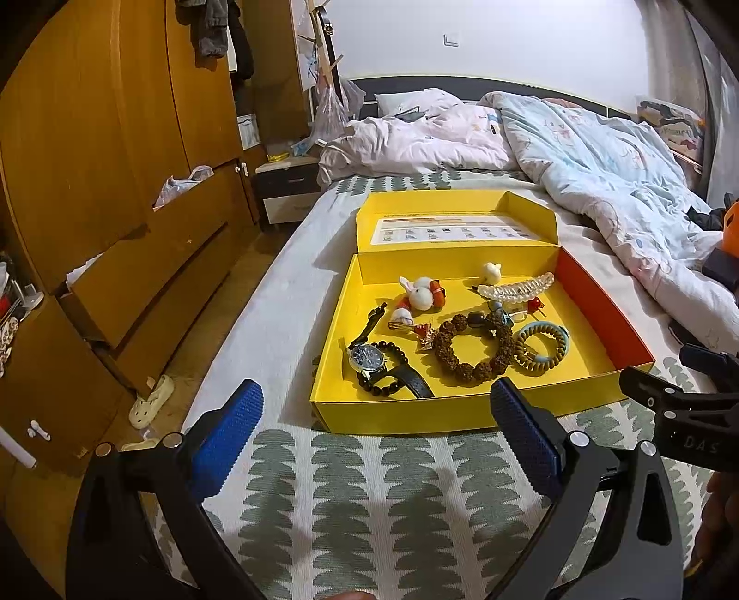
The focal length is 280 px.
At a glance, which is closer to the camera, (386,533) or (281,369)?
(386,533)

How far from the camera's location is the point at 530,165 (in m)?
0.753

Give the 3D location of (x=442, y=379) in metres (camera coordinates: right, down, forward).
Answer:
(0.071, 0.078, 0.271)

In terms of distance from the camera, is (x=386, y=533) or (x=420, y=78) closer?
(x=386, y=533)

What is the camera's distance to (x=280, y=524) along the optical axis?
17.1 centimetres

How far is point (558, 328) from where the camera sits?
0.270 metres

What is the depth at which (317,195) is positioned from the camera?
146.9cm

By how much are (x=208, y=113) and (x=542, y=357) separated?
1.545 meters

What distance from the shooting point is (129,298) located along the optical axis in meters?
0.583

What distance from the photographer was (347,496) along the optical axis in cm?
19.5

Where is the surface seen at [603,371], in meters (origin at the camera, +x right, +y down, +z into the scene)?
(0.257, 0.078, 0.230)

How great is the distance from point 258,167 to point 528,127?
1.415m

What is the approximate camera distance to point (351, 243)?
0.516m

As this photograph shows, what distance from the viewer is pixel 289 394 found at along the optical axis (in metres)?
0.279

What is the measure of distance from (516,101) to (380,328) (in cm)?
122.2

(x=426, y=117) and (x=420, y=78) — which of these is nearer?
(x=426, y=117)

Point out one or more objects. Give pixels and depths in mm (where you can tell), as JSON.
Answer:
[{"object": "nightstand", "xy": [287, 189], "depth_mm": 1477}, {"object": "black bead bracelet", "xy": [387, 390]}, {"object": "pearl hair clip", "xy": [515, 286], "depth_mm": 315}, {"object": "wristwatch", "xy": [368, 358], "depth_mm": 289}, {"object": "wooden wardrobe", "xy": [116, 162]}, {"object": "coiled hair tie", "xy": [541, 346]}]

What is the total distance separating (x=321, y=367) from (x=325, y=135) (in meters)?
1.264
